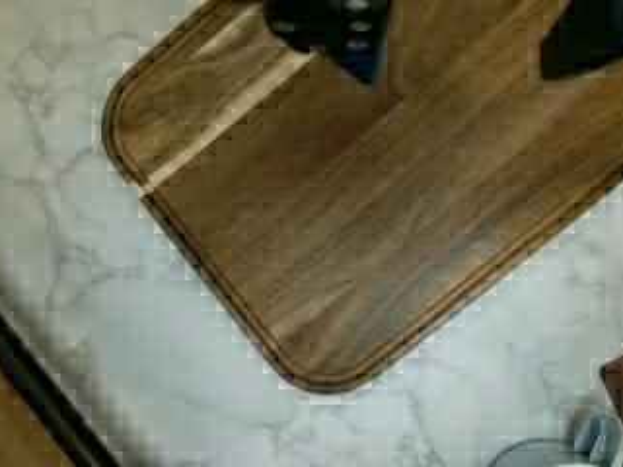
**Question:** How far would I have to move to get from the marble table at pixel 45,176 to the spot at pixel 366,281 in a straight line, in inches?
**Answer:** As the crow flies, the marble table at pixel 45,176 to the spot at pixel 366,281 is 11.0 inches.

**Question:** How far would I have to move to get from the spot at pixel 189,271 to the spot at pixel 442,224 in a straight line, in inches?
**Answer:** As the crow flies, the spot at pixel 189,271 to the spot at pixel 442,224 is 8.0 inches.

**Question:** How far would I have to move to get from the spot at pixel 308,220 to the spot at pixel 108,133 in a straight line, in inches?
**Answer:** As the crow flies, the spot at pixel 308,220 to the spot at pixel 108,133 is 7.1 inches.

**Question:** How far would I have to move to get from the spot at pixel 183,49 to the spot at pixel 345,359 in a straight line, in inches?
**Answer:** As the crow flies, the spot at pixel 183,49 to the spot at pixel 345,359 is 10.9 inches.

**Question:** What's the camera's distance to the marble table at pixel 45,176, in inches?
**Answer:** Seen from the camera, the marble table at pixel 45,176 lies at a depth of 20.0 inches.

**Question:** how far away is the spot at pixel 345,359 from the camera in this shot
Report lengths in inches.
**Answer:** The spot at pixel 345,359 has a depth from the camera of 17.8 inches.

**Question:** What's the camera depth reading for the spot at pixel 366,281, in inches?
**Answer:** The estimated depth of the spot at pixel 366,281 from the camera is 17.9 inches.

